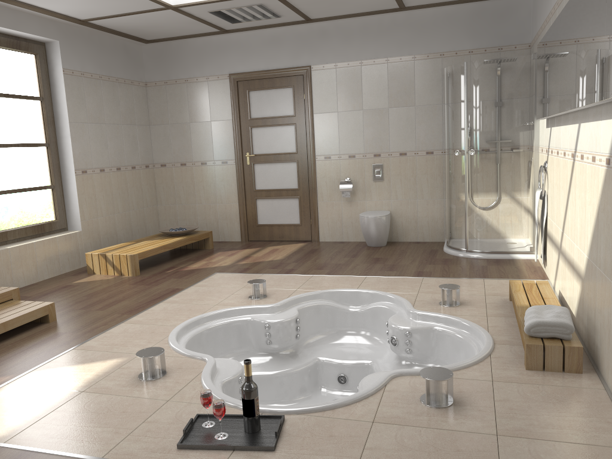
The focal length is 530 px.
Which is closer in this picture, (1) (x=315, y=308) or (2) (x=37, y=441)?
(2) (x=37, y=441)

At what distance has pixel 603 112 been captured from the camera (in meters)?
2.53

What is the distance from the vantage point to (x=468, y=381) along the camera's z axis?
260 cm

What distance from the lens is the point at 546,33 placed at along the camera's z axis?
3806mm

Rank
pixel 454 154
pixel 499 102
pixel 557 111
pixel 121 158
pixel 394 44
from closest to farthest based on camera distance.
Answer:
pixel 557 111 < pixel 499 102 < pixel 454 154 < pixel 394 44 < pixel 121 158

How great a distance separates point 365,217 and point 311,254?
72 cm

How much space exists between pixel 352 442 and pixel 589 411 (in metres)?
1.04

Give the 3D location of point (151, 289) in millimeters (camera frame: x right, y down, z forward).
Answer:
(-1374, 534, 4713)

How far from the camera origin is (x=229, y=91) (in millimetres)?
6673

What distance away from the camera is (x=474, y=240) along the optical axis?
5.27 meters

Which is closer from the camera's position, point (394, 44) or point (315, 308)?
point (315, 308)

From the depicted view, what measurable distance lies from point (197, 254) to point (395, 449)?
177 inches

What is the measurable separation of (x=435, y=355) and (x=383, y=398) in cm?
119

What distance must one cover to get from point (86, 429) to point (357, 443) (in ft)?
3.92

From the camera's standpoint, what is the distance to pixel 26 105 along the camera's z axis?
536cm

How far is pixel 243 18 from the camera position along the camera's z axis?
592cm

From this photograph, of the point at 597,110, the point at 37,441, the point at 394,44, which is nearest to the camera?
the point at 37,441

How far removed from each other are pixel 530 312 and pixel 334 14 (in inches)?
163

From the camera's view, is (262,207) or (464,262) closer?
(464,262)

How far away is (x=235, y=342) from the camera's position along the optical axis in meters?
3.92

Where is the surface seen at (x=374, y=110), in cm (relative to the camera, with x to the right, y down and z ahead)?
(80, -139, 618)

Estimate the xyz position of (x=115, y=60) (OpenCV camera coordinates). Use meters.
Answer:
(-2.30, -2.05, 6.41)

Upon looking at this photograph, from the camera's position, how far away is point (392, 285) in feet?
14.5
